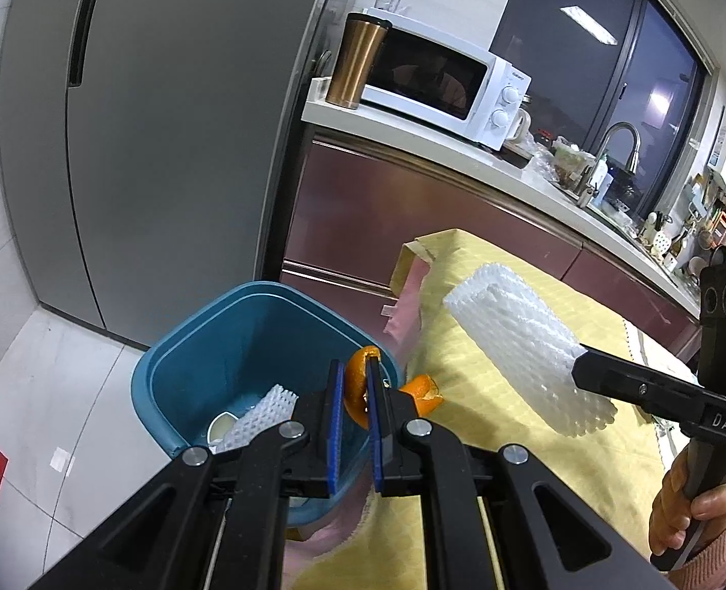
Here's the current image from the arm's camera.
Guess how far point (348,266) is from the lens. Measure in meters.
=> 0.743 m
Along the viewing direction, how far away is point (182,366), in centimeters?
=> 25.3 cm
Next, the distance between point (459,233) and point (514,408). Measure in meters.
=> 0.286 m
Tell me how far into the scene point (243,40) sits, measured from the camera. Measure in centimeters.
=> 34.1 cm
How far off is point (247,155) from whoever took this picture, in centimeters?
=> 47.4 cm
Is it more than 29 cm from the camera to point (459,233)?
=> yes
